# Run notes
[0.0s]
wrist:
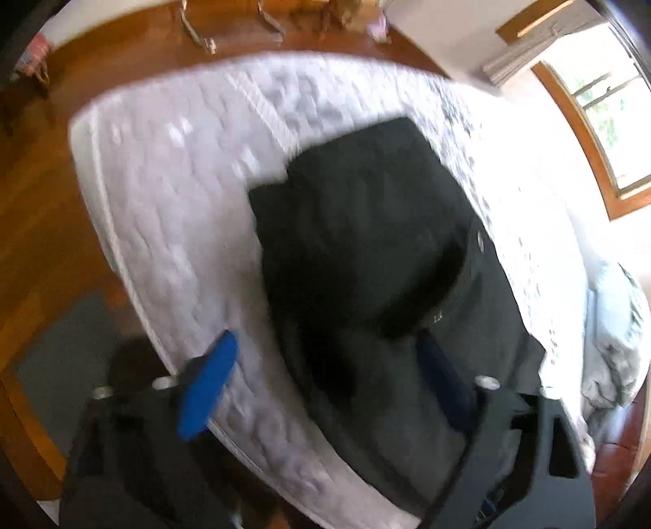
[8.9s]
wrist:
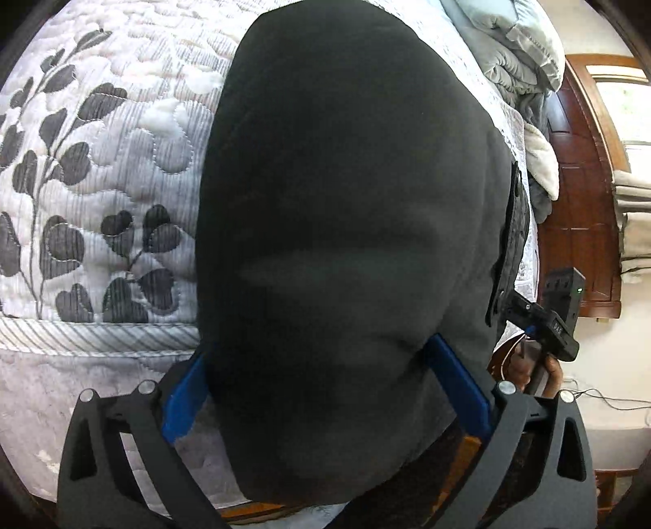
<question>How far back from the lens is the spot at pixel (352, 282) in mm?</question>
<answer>81 mm, roughly.</answer>
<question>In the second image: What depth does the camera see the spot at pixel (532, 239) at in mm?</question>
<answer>Somewhere near 752 mm.</answer>
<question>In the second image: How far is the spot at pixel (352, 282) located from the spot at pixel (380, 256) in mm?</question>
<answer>~13 mm</answer>
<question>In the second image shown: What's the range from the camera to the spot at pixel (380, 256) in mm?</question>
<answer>Roughly 83 mm from the viewpoint.</answer>
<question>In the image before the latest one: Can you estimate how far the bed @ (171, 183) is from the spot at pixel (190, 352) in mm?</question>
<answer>That's roughly 120 mm.</answer>
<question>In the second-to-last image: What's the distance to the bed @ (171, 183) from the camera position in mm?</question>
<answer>The bed @ (171, 183) sits about 152 mm away.</answer>
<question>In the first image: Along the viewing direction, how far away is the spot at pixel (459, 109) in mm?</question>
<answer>414 mm.</answer>
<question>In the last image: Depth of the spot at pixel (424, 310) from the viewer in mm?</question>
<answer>The spot at pixel (424, 310) sits about 96 mm away.</answer>
